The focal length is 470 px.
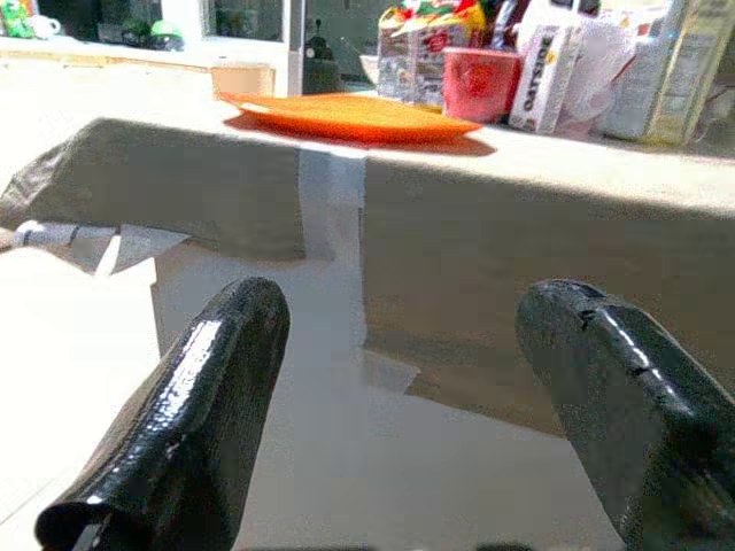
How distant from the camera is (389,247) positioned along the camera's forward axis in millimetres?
310

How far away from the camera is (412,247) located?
304mm

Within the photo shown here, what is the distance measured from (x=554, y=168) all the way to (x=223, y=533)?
0.943 feet

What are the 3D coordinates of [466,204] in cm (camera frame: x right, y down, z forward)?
(6.0, -4.0, 28.2)

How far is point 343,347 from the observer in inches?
14.25

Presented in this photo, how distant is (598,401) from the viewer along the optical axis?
0.07 meters

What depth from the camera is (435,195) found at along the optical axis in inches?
11.30

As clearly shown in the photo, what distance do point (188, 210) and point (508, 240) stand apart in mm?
232

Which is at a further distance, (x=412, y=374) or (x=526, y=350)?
(x=412, y=374)

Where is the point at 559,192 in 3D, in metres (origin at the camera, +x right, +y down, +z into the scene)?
(0.109, -0.044, 0.263)

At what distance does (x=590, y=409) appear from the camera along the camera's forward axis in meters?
0.08

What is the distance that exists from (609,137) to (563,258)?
349 mm

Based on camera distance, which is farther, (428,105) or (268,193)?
(428,105)

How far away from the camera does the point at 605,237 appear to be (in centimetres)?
26.2

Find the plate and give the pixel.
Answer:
[350, 116]

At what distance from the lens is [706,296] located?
25.5cm

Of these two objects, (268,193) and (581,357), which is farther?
(268,193)

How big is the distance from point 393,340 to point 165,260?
0.667 feet
